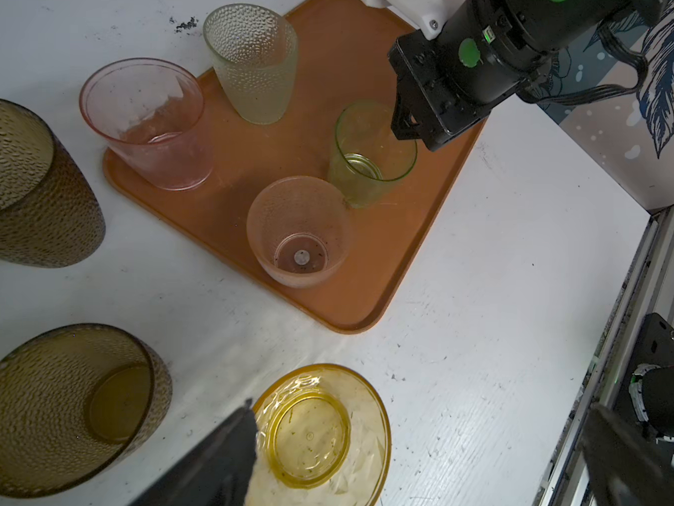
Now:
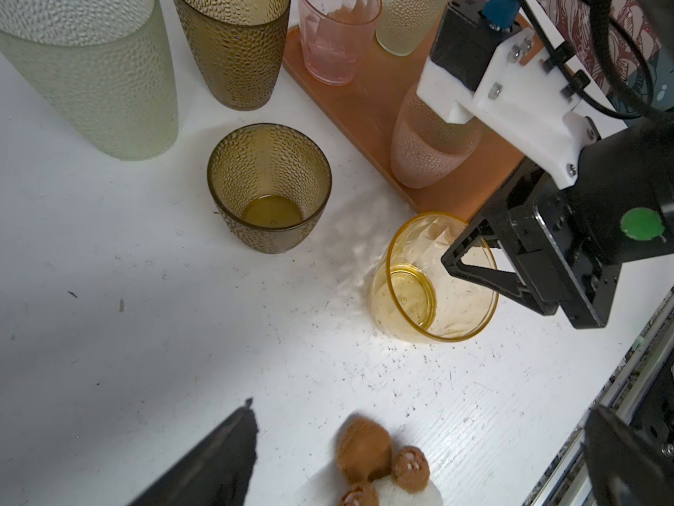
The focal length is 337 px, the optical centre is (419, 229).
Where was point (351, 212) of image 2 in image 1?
[232, 344]
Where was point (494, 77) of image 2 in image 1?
moved
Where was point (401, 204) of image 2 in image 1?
[291, 314]
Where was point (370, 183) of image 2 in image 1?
[250, 299]
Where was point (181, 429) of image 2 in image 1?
out of view
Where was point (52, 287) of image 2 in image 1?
out of view
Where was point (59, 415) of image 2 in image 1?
out of view
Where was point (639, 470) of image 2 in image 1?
on the gripper
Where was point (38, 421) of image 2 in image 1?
out of view
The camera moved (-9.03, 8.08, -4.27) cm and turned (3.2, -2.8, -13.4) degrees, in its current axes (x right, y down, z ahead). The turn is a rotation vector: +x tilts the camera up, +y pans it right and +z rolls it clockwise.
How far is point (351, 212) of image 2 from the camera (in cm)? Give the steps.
Same point in image 1: (232, 344)
Lens distortion: small, but non-square pixels can throw off triangulation
Depth ≈ 31.4 cm
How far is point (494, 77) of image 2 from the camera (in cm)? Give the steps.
Same point in image 1: it moved, so can't triangulate
Depth ≈ 16.0 cm
